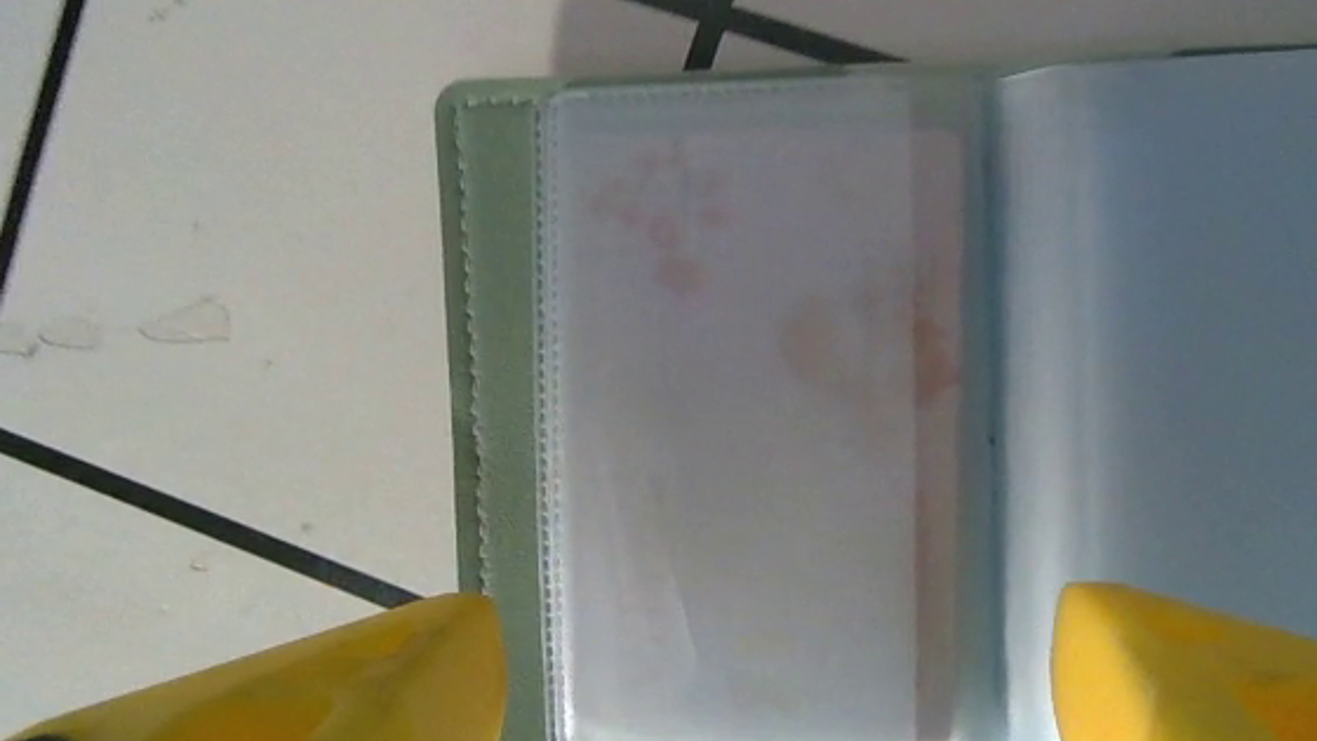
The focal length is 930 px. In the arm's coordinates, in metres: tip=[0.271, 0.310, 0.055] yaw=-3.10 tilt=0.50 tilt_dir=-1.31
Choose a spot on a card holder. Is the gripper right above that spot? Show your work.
Card holder: pixel (495, 429)
Spot straight below the gripper: (800, 554)
Gap right in the image ≈ -0.043 m
Gap up in the image ≈ 0.017 m
Image right, in the arm's axes = (cos(yaw), sin(yaw)) = (cos(-3.10), sin(-3.10)) = (-0.999, -0.042)
Image up, in the arm's axes = (-sin(yaw), cos(yaw)) = (0.042, -0.999)
Move = gap right × image right + gap up × image up = -0.043 × (-0.999, -0.042) + 0.017 × (0.042, -0.999) = (0.044, -0.015) m
Target = tip + move = (0.271, 0.310) + (0.044, -0.015) = (0.315, 0.295) m
Length of the move = √(0.044² + (-0.015)²) = 0.046 m
Lined up (within 0.02 m)? 0.046 ≥ 0.02, so no
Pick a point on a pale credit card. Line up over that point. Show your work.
Pale credit card: pixel (753, 429)
Spot straight below the gripper: (800, 554)
Gap right in the image ≈ -0.006 m
Gap up in the image ≈ 0.017 m
Image right, in the arm's axes = (cos(yaw), sin(yaw)) = (cos(-3.10), sin(-3.10)) = (-0.999, -0.042)
Image up, in the arm's axes = (-sin(yaw), cos(yaw)) = (0.042, -0.999)
Move = gap right × image right + gap up × image up = -0.006 × (-0.999, -0.042) + 0.017 × (0.042, -0.999) = (0.007, -0.017) m
Target = tip + move = (0.271, 0.310) + (0.007, -0.017) = (0.278, 0.293) m
Length of the move = √(0.007² + (-0.017)²) = 0.018 m
Lined up to begin with (within 0.02 m)? 0.018 < 0.02, so yes
